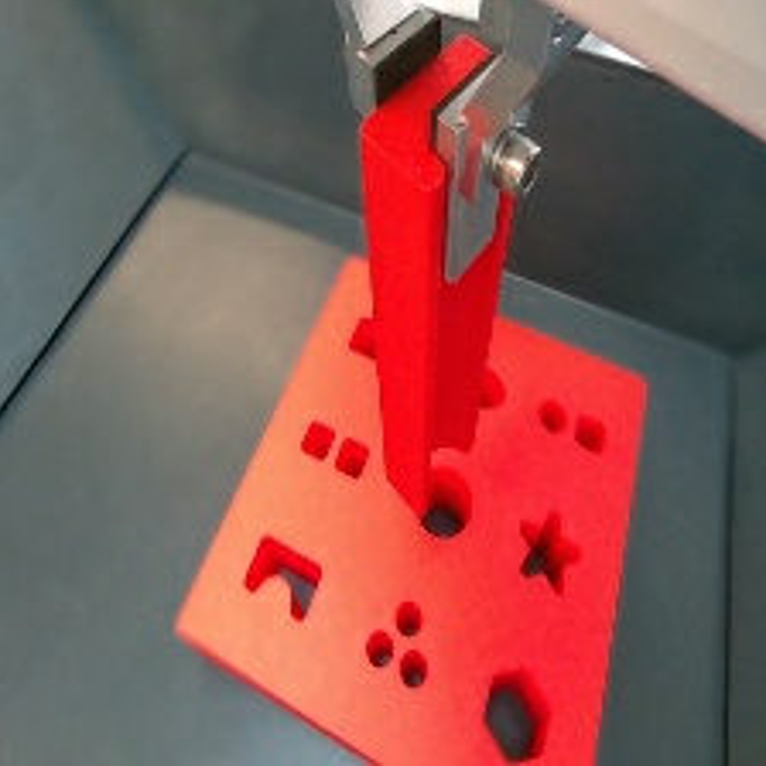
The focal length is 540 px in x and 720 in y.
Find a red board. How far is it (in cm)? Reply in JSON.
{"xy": [412, 644], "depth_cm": 29.5}
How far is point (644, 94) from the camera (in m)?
0.37
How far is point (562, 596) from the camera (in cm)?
30.5
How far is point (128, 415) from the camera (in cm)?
41.7
